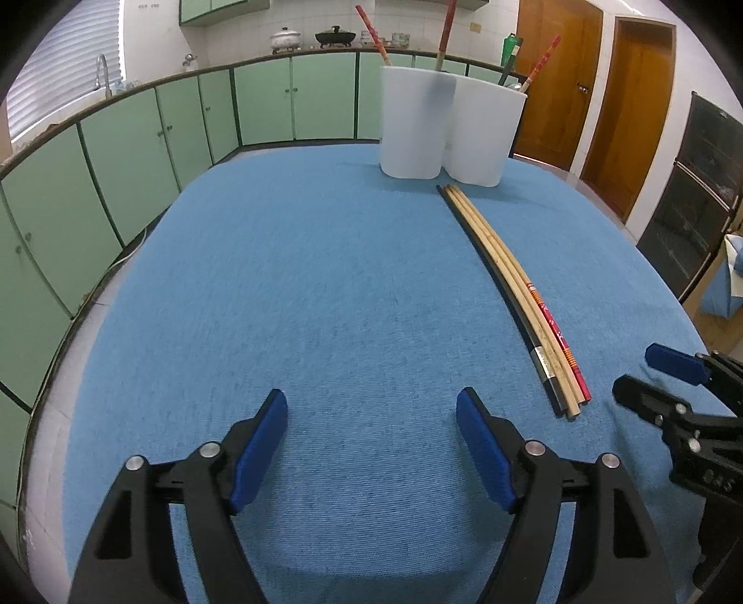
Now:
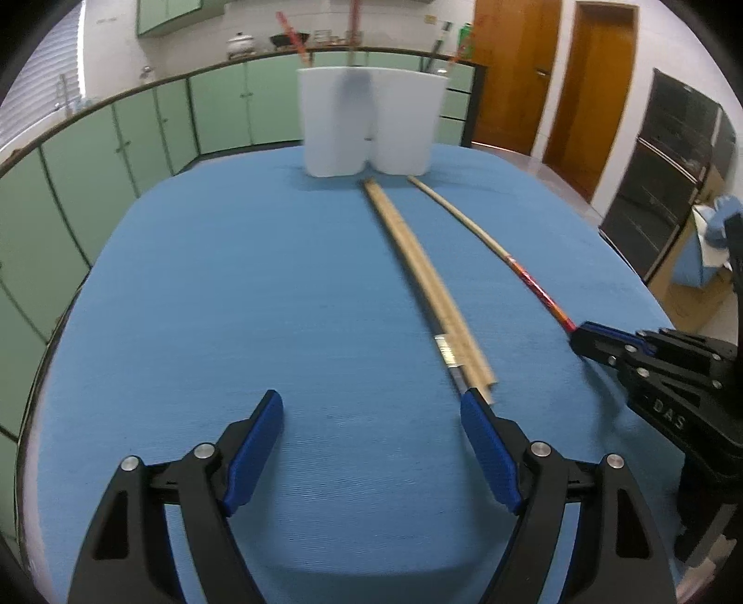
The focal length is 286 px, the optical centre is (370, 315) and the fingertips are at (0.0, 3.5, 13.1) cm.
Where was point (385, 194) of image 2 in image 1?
[470, 203]
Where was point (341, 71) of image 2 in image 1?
[428, 74]
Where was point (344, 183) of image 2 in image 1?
[421, 187]
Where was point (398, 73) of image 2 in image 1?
[477, 82]
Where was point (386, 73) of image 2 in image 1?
[467, 82]
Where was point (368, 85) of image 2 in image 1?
[453, 91]
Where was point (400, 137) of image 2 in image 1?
[476, 147]
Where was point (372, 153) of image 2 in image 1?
[447, 159]
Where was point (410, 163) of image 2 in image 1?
[483, 174]
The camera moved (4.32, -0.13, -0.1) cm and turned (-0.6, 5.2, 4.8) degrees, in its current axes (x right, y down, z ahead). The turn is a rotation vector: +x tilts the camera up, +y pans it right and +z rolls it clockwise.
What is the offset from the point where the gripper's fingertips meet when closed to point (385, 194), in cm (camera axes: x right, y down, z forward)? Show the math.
Match in image 1: (470, 203)
Lens distortion: too large to triangulate
Depth by eye ≈ 25.8 cm
Right of the camera ≈ 1.4 cm
Down from the camera ≈ -11.7 cm
Offset = (right, down, depth) - fingertips = (1.4, -11.7, 25.8) - (0.0, 3.5, 13.1) = (1.4, -15.2, 12.7) cm
Between the fingers? no
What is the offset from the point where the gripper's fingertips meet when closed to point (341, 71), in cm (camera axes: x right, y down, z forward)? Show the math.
Match in image 1: (428, 74)
Lens distortion: too large to triangulate
Depth by eye ≈ 18.1 cm
Right of the camera ≈ -2.6 cm
Down from the camera ≈ -21.5 cm
Offset = (right, down, depth) - fingertips = (-2.6, -21.5, 18.1) - (0.0, 3.5, 13.1) = (-2.6, -25.0, 5.0) cm
Between the fingers? no
